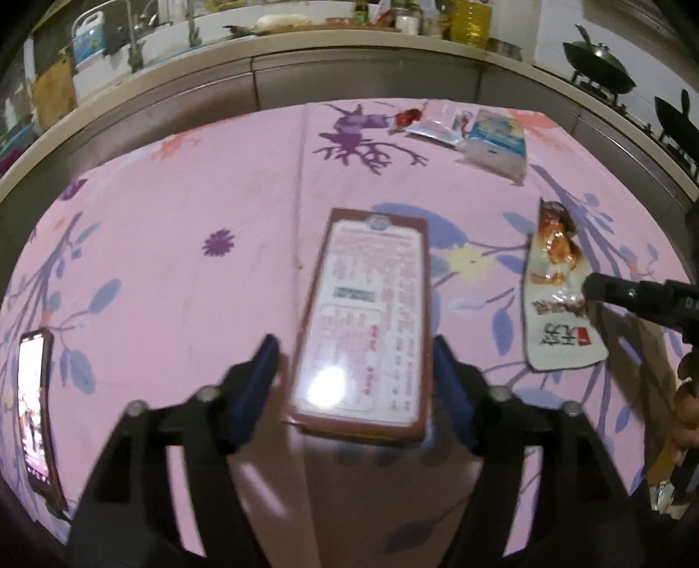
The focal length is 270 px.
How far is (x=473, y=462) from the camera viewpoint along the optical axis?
99mm

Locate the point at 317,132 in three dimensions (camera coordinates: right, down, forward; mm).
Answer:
(-41, -167, 279)

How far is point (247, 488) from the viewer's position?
8.9cm

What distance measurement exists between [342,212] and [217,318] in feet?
0.305

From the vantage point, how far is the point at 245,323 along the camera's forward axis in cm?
14.0

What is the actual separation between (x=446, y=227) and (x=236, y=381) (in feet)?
0.543

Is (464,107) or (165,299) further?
(464,107)

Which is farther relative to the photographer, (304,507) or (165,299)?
(165,299)

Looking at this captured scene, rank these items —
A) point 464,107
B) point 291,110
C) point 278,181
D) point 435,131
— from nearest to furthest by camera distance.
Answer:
point 278,181 → point 435,131 → point 291,110 → point 464,107

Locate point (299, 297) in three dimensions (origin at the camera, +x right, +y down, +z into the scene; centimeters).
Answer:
(-3.0, 1.1, 15.0)

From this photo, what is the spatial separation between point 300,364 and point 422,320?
0.169 ft

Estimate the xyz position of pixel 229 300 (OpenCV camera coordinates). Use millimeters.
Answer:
(-73, 14, 148)

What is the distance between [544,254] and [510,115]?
1.385 feet

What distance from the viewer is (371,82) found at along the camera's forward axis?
553mm

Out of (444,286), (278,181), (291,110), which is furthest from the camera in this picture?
(291,110)

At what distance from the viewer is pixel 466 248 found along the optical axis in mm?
174

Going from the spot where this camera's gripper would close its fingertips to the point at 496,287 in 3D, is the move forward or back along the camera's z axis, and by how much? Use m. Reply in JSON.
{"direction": "forward", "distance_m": 0.026}

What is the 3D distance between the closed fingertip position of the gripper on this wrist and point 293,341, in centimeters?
3.1

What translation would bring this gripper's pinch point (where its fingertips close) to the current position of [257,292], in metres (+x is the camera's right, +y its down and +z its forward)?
(-0.056, -0.026, 0.021)

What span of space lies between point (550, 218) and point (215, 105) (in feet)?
1.908

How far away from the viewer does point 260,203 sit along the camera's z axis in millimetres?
199

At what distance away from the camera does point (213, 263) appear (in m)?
0.164

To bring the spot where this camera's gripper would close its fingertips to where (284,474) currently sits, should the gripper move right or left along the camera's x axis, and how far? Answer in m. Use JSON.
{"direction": "left", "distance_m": 0.031}

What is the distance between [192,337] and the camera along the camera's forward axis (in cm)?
13.3

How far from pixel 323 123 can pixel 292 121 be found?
45 millimetres

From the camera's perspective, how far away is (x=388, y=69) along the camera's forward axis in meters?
0.542

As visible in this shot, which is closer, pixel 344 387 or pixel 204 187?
pixel 344 387
